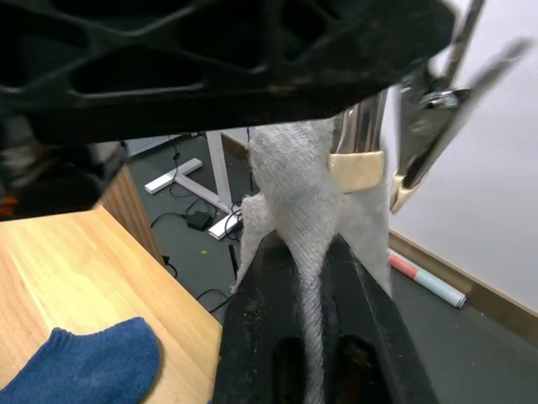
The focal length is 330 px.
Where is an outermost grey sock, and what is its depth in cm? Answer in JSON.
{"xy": [109, 366], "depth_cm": 24.4}
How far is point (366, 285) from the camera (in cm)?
6.5
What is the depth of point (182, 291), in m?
0.30
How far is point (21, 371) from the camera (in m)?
0.24
